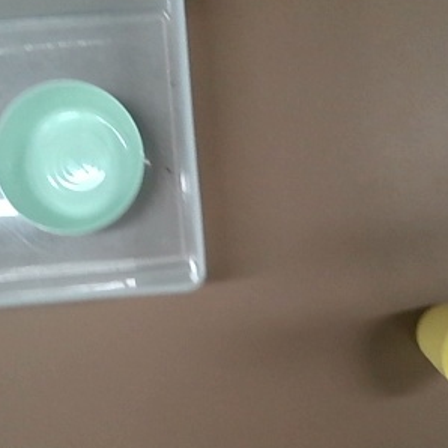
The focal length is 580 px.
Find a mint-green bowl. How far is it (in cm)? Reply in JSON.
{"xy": [69, 152], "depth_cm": 50.1}
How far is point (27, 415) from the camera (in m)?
0.525
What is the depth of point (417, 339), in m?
0.525
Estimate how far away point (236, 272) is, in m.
0.518
